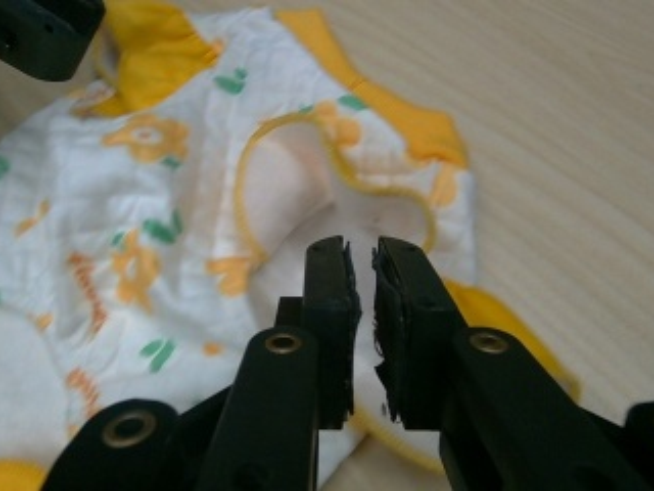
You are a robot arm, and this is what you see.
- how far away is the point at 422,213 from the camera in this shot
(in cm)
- about 15.9 centimetres
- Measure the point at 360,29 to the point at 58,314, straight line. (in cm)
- about 18.7 centimetres
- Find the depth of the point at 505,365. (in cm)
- about 6.4 centimetres
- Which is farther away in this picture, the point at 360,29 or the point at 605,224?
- the point at 360,29
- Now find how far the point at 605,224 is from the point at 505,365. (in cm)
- about 14.5 centimetres
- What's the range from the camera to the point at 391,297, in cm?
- about 8.5 centimetres
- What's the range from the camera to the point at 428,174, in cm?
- about 16.2 centimetres
